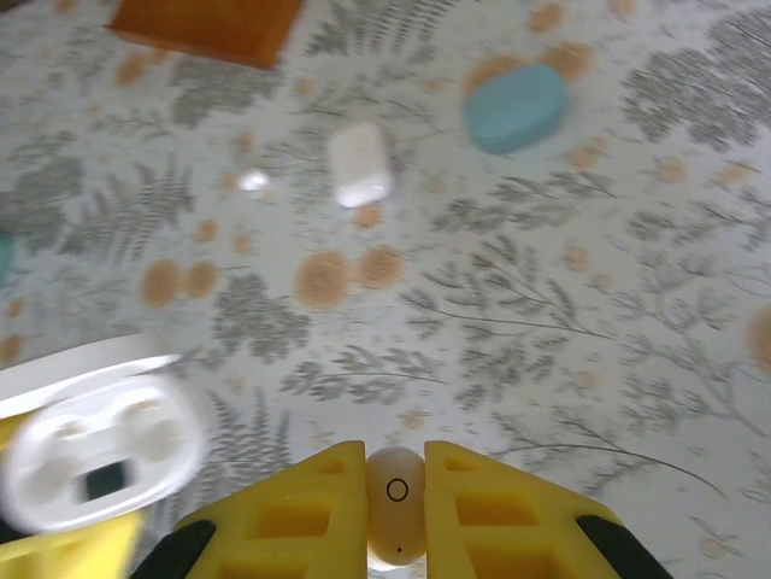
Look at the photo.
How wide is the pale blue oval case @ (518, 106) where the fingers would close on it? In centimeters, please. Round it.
6 cm
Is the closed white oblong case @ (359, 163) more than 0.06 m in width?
no
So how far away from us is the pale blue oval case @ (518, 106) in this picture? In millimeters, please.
273 mm
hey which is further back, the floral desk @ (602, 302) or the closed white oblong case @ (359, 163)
the closed white oblong case
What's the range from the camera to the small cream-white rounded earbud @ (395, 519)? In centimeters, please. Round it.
8 cm
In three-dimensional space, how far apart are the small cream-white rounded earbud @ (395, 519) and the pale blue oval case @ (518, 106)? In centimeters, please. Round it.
25 cm
